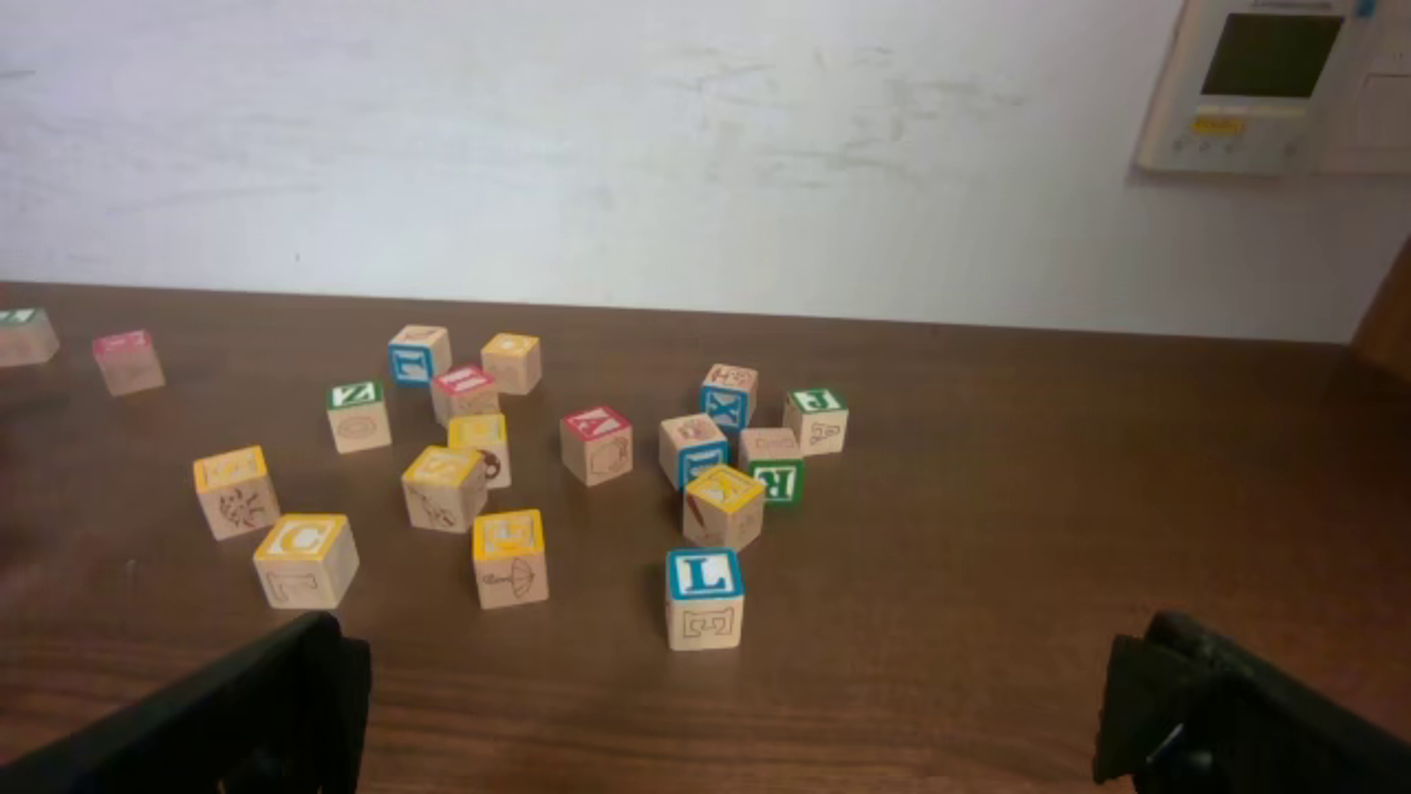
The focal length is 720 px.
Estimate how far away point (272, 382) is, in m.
0.501
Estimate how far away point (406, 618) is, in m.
0.320
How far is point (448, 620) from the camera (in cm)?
32.0
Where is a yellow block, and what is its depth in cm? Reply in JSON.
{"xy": [508, 537], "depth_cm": 32.4}
